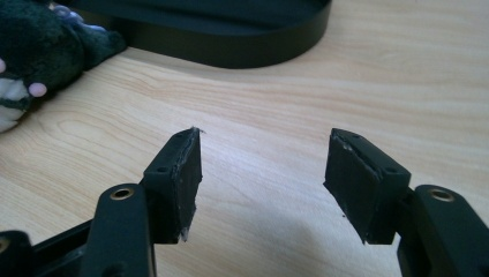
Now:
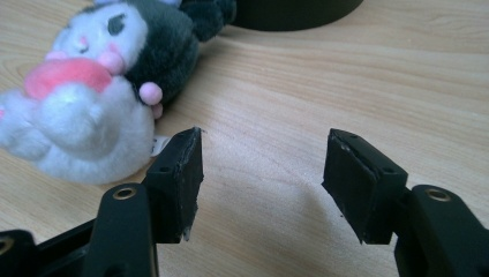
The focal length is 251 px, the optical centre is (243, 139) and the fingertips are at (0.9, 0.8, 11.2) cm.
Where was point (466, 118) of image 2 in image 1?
[405, 142]
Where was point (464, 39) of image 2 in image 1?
[405, 72]
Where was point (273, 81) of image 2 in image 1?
[236, 113]
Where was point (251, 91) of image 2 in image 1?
[216, 123]
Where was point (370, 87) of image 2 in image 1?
[322, 116]
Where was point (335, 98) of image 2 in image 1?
[289, 127]
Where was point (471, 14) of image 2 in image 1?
[412, 50]
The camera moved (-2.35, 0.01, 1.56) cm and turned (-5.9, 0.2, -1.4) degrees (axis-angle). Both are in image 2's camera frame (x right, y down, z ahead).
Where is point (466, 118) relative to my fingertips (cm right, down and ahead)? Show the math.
In image 1: (405, 142)
Lens distortion: small
Without the rotation = (405, 142) rotated by (5.9, -0.2, 1.4) degrees = (404, 120)
Shift in x = 404 − 466 = -62 px
Pixels from centre = 404 − 243 = 161 px
Depth = (focal length × move right − pixels from centre × move ahead) ÷ shift = (251 × (-2.35) − 161 × 1.56) ÷ (-62) = (-589.85 − 251.16) ÷ (-62) = -841.01 ÷ (-62) = 13.6 cm
Right of the camera = (x − centre x) × depth ÷ focal length = (466 − 243) × 13.6 ÷ 251 = 12.1 cm
Down from the camera = (y − centre y) × depth ÷ focal length = (118 − 139) × 13.6 ÷ 251 = -1.1 cm
From the fingertips = (right, down, depth) − fingertips = (12.1, -1.1, 13.6) − (0.9, 0.8, 11.2) = (11.2, -1.9, 2.4) cm
If I closed now, would that point be between the fingertips? no
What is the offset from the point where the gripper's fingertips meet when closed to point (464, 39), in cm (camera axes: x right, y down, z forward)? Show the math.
In image 1: (405, 72)
Lens distortion: small
Without the rotation = (405, 72) rotated by (5.9, -0.2, 1.4) degrees = (411, 48)
Shift in x = 411 − 464 = -53 px
Pixels from centre = 411 − 243 = 168 px
Depth = (focal length × move right − pixels from centre × move ahead) ÷ shift = (251 × (-2.35) − 168 × 1.56) ÷ (-53) = (-589.85 − 262.08) ÷ (-53) = -851.93 ÷ (-53) = 16.1 cm
Right of the camera = (x − centre x) × depth ÷ focal length = (464 − 243) × 16.1 ÷ 251 = 14.2 cm
Down from the camera = (y − centre y) × depth ÷ focal length = (39 − 139) × 16.1 ÷ 251 = -6.4 cm
From the fingertips = (right, down, depth) − fingertips = (14.2, -6.4, 16.1) − (0.9, 0.8, 11.2) = (13.3, -7.2, 4.9) cm
If I closed now, would that point be between the fingertips? no
